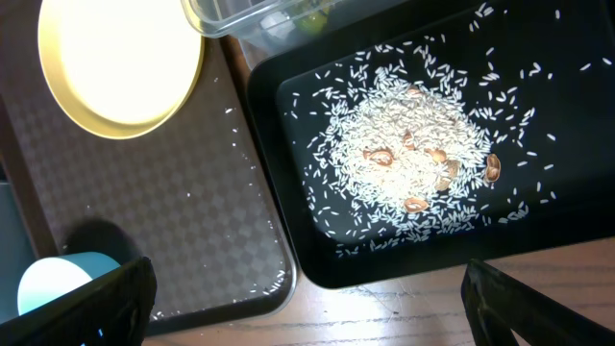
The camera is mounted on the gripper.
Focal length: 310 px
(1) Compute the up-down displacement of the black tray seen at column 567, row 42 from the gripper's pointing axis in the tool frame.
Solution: 2.5 in up
